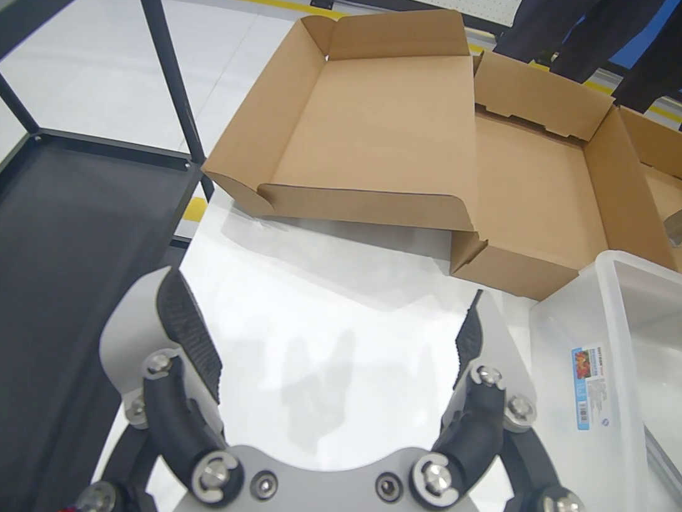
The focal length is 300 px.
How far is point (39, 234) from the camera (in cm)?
46.7
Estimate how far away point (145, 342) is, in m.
0.084
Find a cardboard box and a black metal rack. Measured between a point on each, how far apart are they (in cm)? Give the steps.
Cardboard box: at (357, 124), depth ≈ 34.4 cm
Black metal rack: at (19, 291), depth ≈ 43.0 cm
Offset across the image ≈ 53.6 cm
Depth offset = 43.0 - 34.4 = 8.6 cm
Distance = √(offset across the image² + depth offset²) = √(53.6² + 8.6²) = 54.3 cm
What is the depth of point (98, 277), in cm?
44.8
